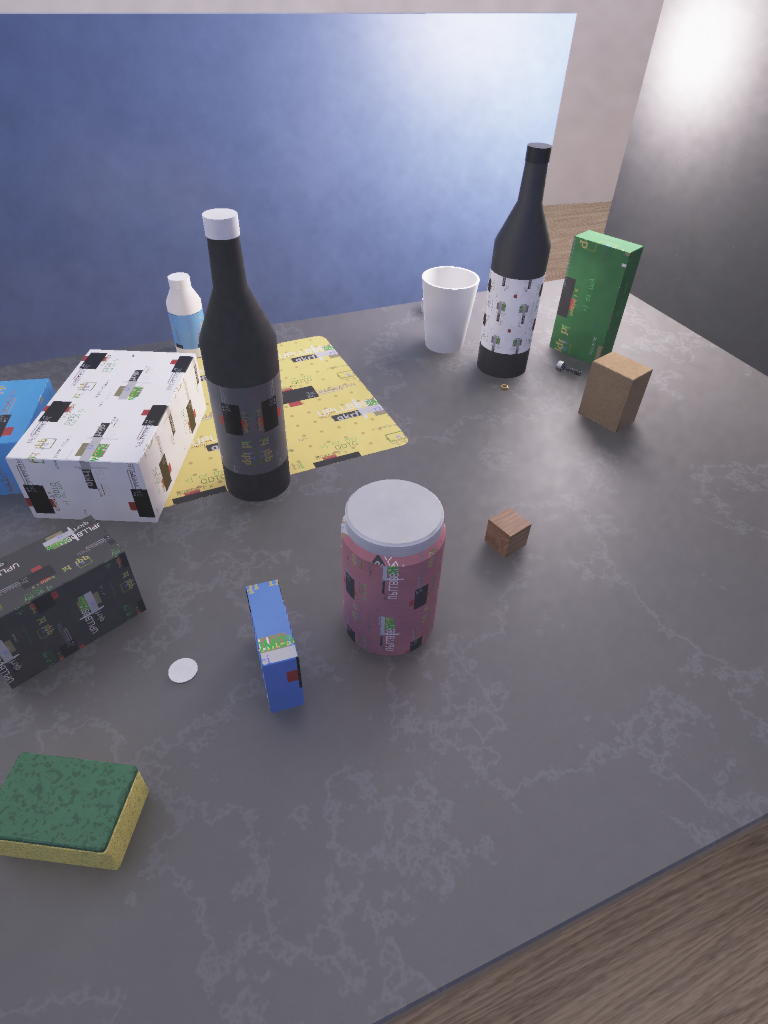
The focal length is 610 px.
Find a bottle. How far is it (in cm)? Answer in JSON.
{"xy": [184, 314], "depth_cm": 89.9}
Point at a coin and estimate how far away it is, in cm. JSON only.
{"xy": [183, 670], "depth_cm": 54.2}
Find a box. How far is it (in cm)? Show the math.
Position in the image: (275, 646)
Endpoints: (263, 583), (289, 707)
Apparent size = sqrt((289 - 263)^2 + (707 - 583)^2) = 127 px
True size: about 10.6 cm
Depth = focal length * true size / apparent size = 610 * 10.6 / 127 = 50.9 cm
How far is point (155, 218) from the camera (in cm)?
109.6
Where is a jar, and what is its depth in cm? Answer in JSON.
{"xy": [391, 565], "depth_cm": 47.3}
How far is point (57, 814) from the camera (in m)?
0.414
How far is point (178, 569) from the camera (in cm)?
63.1
